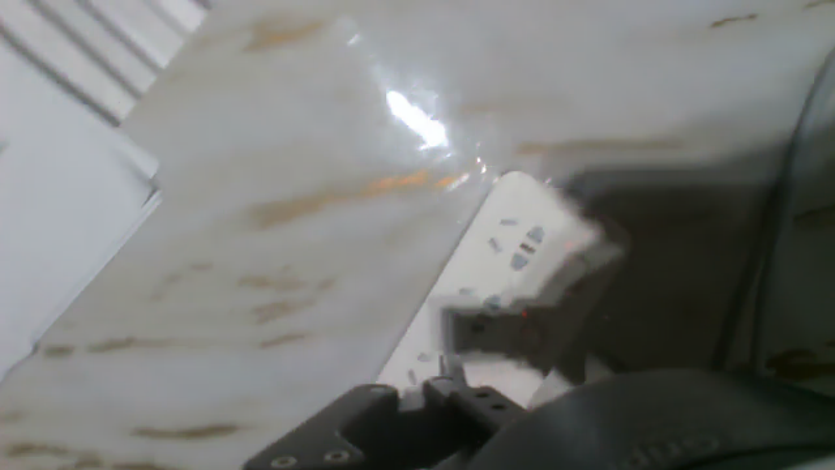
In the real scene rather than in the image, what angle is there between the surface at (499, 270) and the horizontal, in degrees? 8°
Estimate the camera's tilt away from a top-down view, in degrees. 11°
